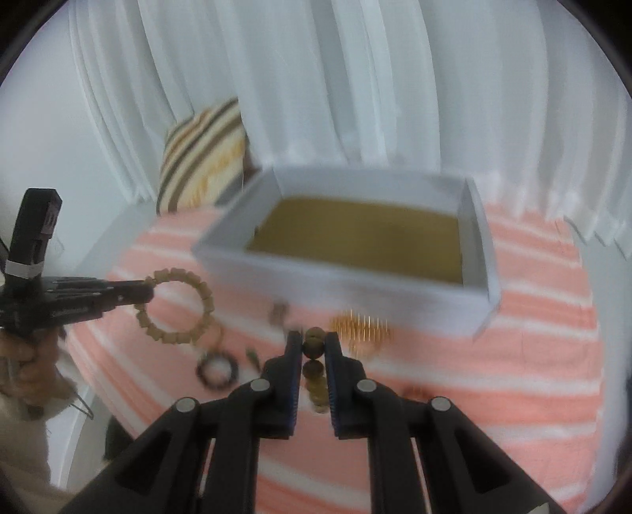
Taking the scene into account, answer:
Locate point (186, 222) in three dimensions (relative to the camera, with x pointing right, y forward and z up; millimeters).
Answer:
(-381, 654, 150)

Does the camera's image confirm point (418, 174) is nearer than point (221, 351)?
No

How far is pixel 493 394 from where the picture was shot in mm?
235

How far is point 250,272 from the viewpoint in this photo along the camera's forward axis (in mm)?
371

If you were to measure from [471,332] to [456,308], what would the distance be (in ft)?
0.23

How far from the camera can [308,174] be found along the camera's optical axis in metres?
0.54

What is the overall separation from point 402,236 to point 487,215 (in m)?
0.25

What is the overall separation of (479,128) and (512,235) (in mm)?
247

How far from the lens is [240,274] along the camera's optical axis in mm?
390

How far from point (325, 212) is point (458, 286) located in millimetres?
328

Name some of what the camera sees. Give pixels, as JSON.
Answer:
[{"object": "beaded ring", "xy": [314, 344]}]

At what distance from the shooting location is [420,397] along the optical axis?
0.27m

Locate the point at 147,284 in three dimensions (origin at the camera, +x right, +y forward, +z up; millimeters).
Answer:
(-154, 188, -11)

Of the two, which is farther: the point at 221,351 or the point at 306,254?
the point at 306,254

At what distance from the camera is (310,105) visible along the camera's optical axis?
47.6 centimetres

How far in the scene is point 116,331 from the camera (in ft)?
1.40

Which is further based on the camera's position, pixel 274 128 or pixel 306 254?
pixel 274 128

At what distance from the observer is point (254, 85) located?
46.8 cm
